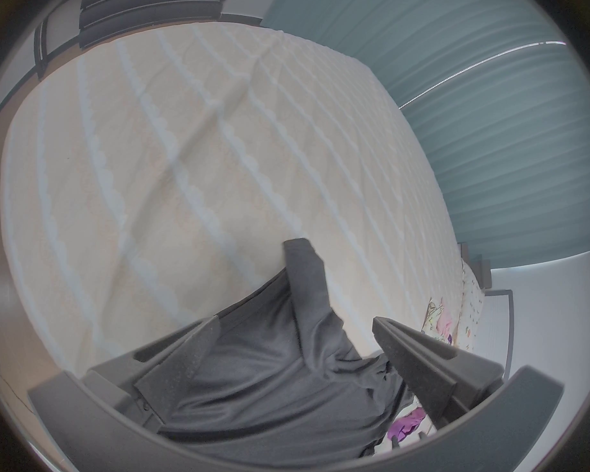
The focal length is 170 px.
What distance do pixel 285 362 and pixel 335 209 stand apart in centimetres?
21.7

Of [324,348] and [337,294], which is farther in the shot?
[337,294]

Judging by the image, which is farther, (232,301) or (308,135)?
(308,135)

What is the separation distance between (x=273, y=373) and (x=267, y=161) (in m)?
0.252

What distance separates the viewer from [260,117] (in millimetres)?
206

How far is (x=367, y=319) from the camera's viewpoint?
0.821 feet

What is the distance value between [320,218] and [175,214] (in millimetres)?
175

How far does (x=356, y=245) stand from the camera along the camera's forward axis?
261 mm

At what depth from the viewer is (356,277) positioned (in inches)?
9.78

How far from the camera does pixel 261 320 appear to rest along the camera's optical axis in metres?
0.156

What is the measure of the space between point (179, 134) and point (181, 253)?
0.129 m

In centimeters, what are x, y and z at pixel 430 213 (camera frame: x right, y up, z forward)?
(55.5, 9.4, 56.4)

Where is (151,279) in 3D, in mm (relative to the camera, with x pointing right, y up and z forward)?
(-126, -37, 116)

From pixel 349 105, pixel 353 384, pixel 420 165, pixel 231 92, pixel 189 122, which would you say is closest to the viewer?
pixel 189 122

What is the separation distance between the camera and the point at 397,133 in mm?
530

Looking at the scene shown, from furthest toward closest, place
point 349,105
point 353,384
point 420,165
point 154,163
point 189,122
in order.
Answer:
point 420,165 → point 349,105 → point 353,384 → point 189,122 → point 154,163

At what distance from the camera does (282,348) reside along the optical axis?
0.161 meters

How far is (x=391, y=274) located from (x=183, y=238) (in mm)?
352

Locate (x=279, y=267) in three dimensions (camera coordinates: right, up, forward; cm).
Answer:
(-1.8, -3.5, 18.4)

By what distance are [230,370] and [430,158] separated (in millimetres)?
1627

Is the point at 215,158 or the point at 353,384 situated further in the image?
the point at 353,384

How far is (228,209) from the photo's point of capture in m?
0.165

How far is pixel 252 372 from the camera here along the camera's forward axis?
0.141 meters
